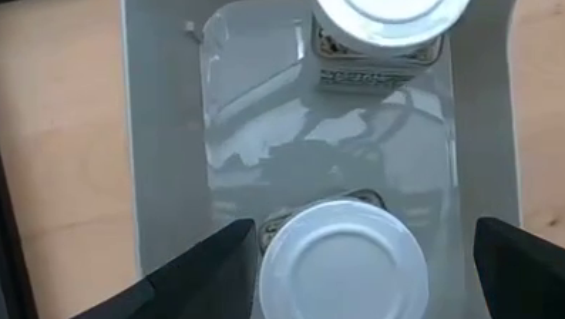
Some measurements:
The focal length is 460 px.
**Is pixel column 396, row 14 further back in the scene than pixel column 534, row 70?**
no

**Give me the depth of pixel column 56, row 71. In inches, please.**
9.0 in

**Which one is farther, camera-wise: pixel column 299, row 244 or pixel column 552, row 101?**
pixel column 552, row 101

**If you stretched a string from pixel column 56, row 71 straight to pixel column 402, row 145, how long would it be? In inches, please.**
6.7 in

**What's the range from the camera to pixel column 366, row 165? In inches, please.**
8.7 in

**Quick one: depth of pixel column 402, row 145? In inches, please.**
8.7 in

